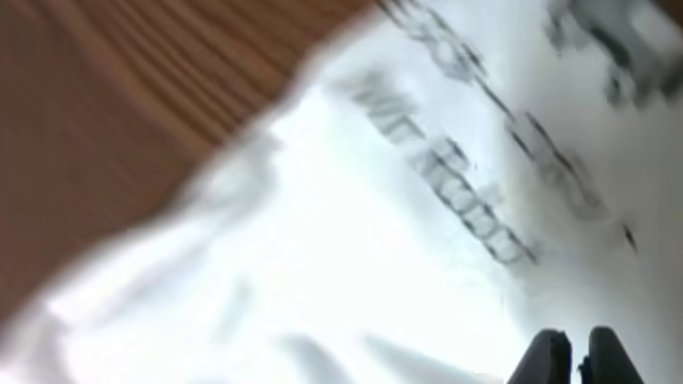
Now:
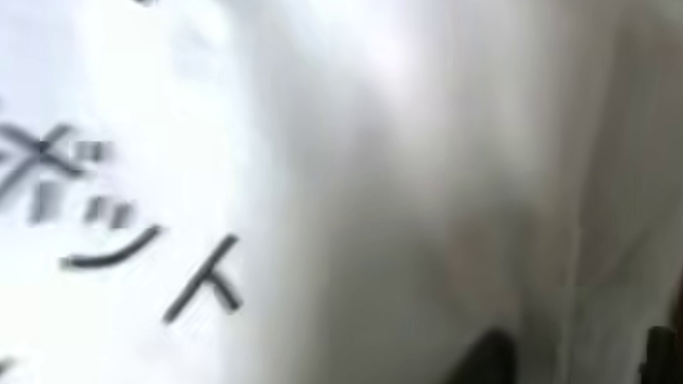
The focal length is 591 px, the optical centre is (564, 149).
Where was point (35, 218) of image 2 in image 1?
[386, 131]
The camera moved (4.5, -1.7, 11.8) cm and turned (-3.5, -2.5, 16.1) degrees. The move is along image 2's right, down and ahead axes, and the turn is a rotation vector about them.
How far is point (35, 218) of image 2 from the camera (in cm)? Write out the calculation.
Match in image 1: (386, 131)
Lens distortion: too large to triangulate
Estimated depth ≈ 11.7 cm
